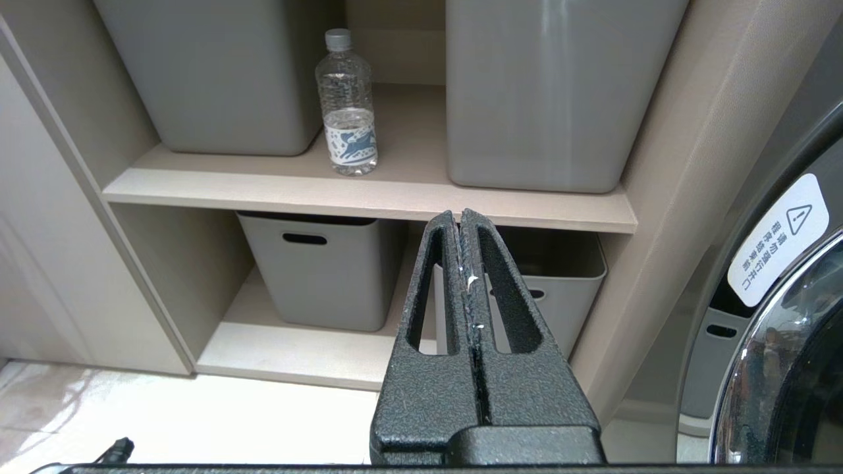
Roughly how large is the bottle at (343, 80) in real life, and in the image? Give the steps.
True size: about 19.2 cm
Edges: (339, 28), (351, 176)
Size in pixels = sqrt((351 - 339)^2 + (176 - 28)^2) = 148 px
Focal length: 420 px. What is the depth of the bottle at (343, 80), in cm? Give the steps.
Distance from the camera = focal length * true size / size in pixels = 420 * 19.2 / 148 = 54.5 cm
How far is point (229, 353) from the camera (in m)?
0.85
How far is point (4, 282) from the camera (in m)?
0.68
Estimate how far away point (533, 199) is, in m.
0.56
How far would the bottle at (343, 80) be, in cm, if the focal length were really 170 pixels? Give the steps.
Distance from the camera = focal length * true size / size in pixels = 170 * 19.2 / 148 = 22.1 cm
